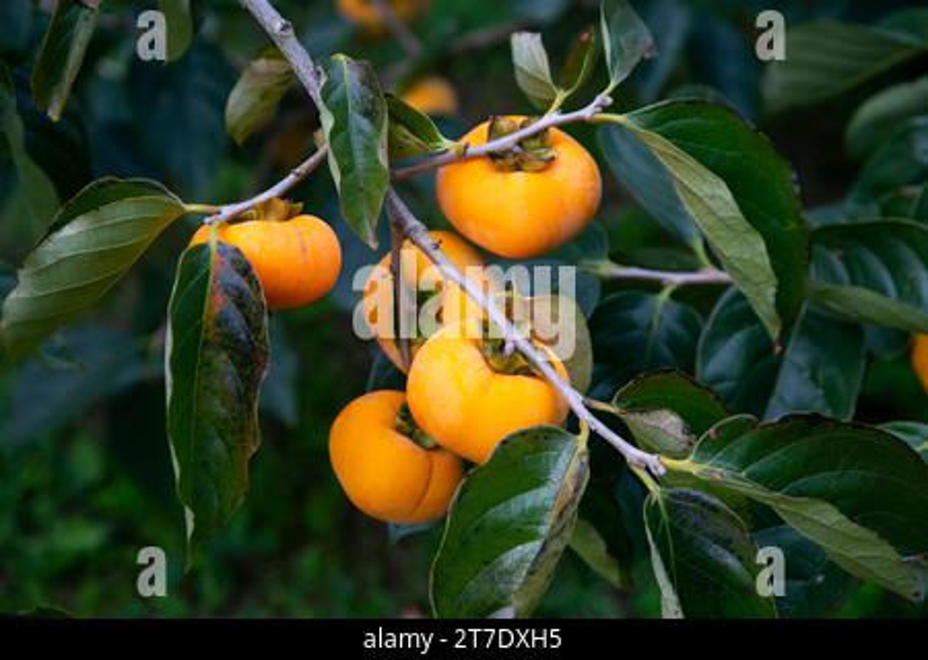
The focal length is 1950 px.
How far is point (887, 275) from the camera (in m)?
0.997
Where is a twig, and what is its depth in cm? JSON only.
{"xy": [516, 335], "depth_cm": 76.7}
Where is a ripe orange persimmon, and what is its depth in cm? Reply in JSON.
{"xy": [522, 192], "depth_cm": 81.6}
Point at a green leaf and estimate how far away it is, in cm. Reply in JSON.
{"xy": [215, 382], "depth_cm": 77.4}
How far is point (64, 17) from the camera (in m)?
0.874
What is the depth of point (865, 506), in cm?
79.6
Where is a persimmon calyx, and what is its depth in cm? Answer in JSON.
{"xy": [524, 149], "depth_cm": 82.6}
